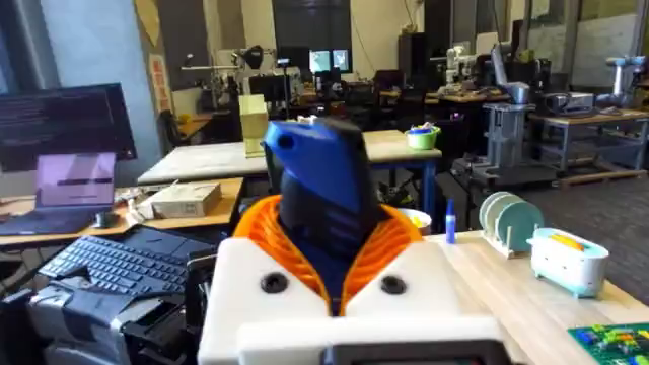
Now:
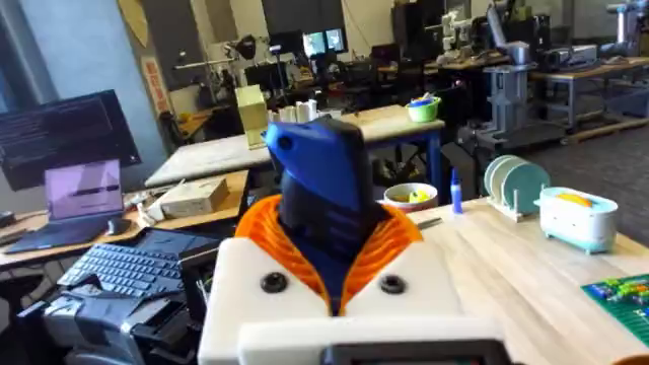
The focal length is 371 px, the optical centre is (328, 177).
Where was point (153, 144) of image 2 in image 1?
[150, 141]
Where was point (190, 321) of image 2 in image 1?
[184, 324]
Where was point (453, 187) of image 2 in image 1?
[448, 217]
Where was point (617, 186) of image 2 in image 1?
[603, 233]
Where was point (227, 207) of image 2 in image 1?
[219, 213]
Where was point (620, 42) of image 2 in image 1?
[615, 93]
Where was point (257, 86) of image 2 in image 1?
[260, 96]
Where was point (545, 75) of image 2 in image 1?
[541, 117]
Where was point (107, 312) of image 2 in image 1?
[98, 307]
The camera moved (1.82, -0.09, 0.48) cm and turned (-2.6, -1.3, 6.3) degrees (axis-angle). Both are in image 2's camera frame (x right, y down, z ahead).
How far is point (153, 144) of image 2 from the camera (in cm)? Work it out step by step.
Same point in image 1: (150, 141)
Lens distortion: small
With the camera's turn undone = (150, 141) rotated by (2.6, 1.3, -6.3) degrees = (156, 144)
Disparity in x = 156 - 153 = 3 px, too small to triangulate
Depth by eye ~ 272.1 cm
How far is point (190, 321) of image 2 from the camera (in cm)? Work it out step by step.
Same point in image 1: (184, 324)
Lens distortion: small
With the camera's turn undone = (184, 324) rotated by (2.6, 1.3, -6.3) degrees = (212, 318)
Disparity in x = 212 - 190 = 22 px
Pixels from centre = 212 - 328 = -116 px
Depth = (focal length * move right - pixels from centre * move ahead) / disparity = (371 * 1.82 - (-116) * 0.48) / 22 = (675.22 - (-55.68)) / 22 = 730.9 / 22 = 33.2 cm
